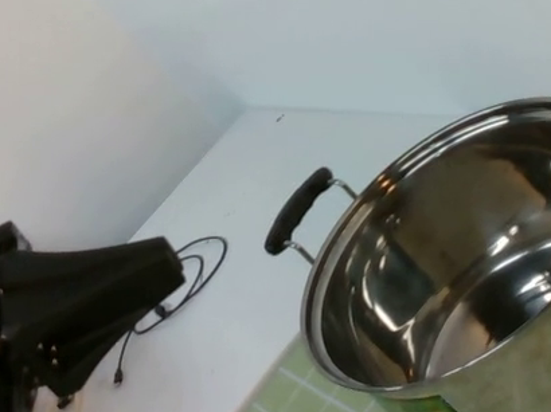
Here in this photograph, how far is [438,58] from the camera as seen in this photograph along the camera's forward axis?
827 mm

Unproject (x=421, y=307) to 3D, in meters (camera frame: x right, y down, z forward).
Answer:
(0.112, 0.078, 0.621)

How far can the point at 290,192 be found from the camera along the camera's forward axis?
1.042m

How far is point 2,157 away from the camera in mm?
1372

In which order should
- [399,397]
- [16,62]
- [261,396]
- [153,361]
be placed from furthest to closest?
[16,62] → [153,361] → [261,396] → [399,397]

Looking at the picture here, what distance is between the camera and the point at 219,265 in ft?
3.407

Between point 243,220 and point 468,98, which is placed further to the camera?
point 243,220

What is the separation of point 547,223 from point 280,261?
0.399m

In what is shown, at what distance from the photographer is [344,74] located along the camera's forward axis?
39.59 inches

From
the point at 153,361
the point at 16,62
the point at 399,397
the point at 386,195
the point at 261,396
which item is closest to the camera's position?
the point at 399,397

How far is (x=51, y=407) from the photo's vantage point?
1.098m

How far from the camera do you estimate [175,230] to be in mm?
1226

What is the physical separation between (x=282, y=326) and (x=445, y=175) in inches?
11.70

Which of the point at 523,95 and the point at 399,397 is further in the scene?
the point at 523,95

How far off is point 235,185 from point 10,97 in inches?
17.20

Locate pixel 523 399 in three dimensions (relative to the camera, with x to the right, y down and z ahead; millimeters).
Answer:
(135, 106, 442)

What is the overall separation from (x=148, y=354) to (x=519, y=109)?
605 millimetres

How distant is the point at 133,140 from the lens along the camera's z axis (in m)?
1.481

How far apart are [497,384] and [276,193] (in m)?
0.655

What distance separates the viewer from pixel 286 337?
0.820 metres

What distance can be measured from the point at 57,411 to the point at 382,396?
71.3 cm

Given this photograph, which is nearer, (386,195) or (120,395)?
(386,195)

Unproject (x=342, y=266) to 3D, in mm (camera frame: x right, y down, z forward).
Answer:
(49, 45, 597)
